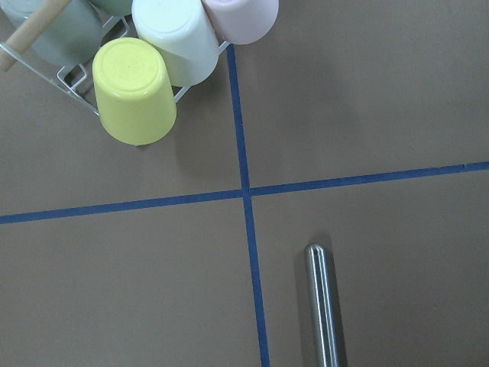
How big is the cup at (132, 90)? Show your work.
True size ≈ 9.8 cm
Opposite edges: (119, 38), (146, 143)
Size in pixels = √((146 − 119)² + (143 − 38)²) = 108 px
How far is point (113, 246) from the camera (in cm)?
42.8
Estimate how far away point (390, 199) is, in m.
0.427
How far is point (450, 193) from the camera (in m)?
0.426
